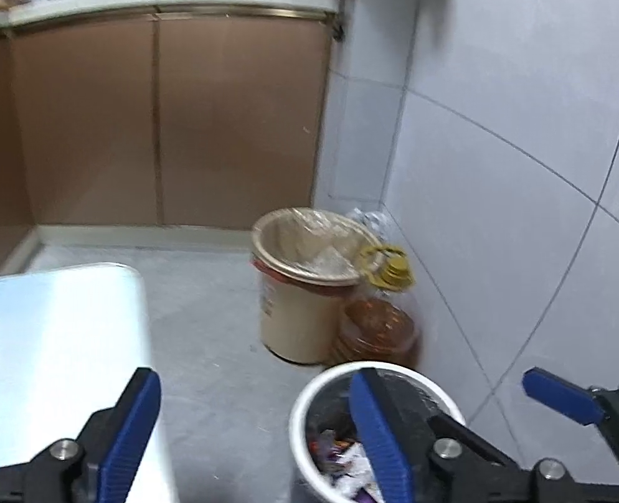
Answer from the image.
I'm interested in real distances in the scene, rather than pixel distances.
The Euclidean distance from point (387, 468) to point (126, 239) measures 1.219 meters.
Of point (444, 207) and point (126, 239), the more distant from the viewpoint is point (126, 239).
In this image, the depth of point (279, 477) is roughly 0.624 meters.
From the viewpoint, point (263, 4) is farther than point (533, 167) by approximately 0.385 meters.
